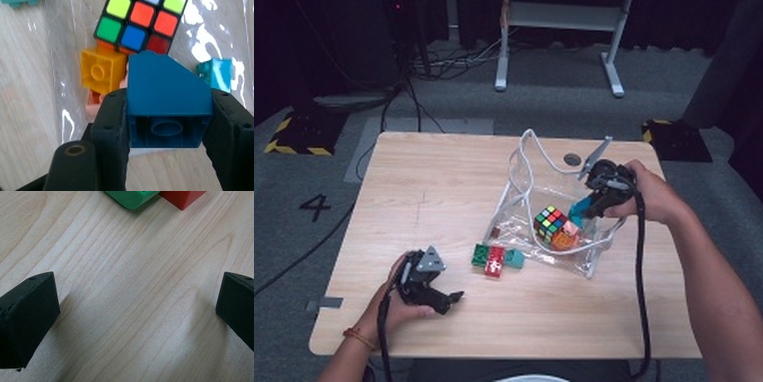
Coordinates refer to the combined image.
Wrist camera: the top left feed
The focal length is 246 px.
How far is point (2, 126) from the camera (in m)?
0.222
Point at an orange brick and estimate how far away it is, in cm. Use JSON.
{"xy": [102, 71], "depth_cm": 19.3}
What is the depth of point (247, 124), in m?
0.074
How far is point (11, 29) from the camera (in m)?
0.222
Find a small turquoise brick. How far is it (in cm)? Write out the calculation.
Position in the image: (217, 74)
Opposite edges: (197, 73), (232, 75)
Size in the image = sqrt((232 - 197)^2 + (75 - 73)^2) = 35 px
True size ≈ 3.3 cm
Depth = focal length * true size / size in the image = 246 * 3.3 / 35 = 23.2 cm
